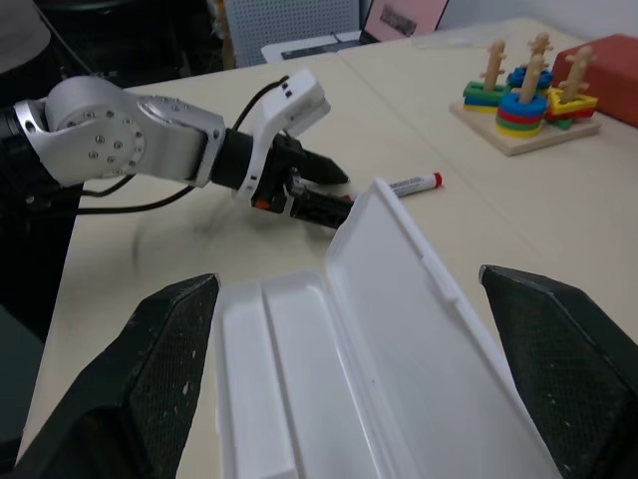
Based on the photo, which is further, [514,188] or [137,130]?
[514,188]

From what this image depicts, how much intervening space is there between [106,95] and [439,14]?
839 mm

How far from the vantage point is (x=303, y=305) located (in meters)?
0.30

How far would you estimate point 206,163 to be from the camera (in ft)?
1.02

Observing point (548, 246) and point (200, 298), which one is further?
point (548, 246)

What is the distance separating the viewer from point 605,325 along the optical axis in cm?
6.7

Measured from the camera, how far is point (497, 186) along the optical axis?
40.3cm

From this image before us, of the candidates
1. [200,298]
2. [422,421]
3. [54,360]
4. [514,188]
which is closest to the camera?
[200,298]

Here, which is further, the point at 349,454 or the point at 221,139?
the point at 221,139

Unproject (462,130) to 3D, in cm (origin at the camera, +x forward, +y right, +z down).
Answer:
(48.4, 18.6, -13.7)

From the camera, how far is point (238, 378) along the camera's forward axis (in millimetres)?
260

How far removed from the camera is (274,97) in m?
0.32

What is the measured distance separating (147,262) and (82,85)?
154mm

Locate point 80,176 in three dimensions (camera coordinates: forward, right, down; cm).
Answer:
(26.8, -16.1, -4.4)

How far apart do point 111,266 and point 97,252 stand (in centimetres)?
2.6

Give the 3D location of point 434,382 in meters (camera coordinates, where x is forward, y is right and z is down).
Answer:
(0.199, 0.062, 0.073)

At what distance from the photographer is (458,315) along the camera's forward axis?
18.7cm

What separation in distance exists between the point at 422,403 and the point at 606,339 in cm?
16.0

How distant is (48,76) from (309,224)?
2.285ft

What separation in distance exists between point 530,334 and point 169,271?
0.31m

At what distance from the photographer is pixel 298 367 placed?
261mm

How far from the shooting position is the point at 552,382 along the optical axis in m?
0.07

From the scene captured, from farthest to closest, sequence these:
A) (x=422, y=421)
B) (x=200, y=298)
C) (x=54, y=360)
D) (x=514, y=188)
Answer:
(x=514, y=188)
(x=54, y=360)
(x=422, y=421)
(x=200, y=298)
